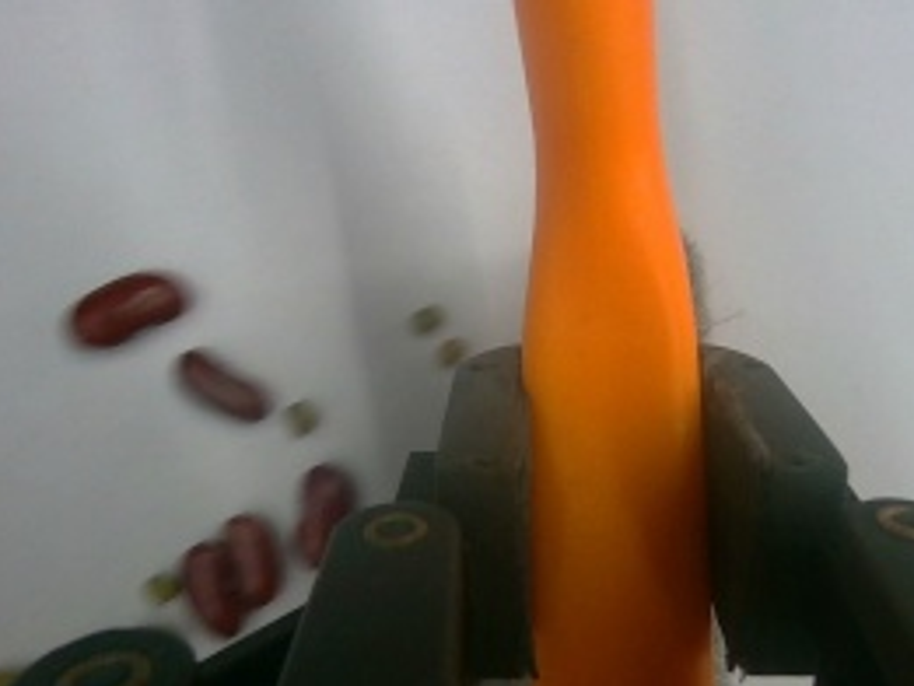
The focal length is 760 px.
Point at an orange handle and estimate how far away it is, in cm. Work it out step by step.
Location: (607, 264)
Endpoints: (531, 422), (703, 417)
Span in pixels = √((703 - 531)² + (422 - 417)²) = 172 px
Physical span ≈ 1.9 cm
Distance from the camera = focal length × physical span / span in pixels = 760 × 1.9 / 172 = 8.4 cm
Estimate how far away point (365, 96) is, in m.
0.14
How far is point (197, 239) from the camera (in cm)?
12.3
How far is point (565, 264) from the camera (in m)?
0.08
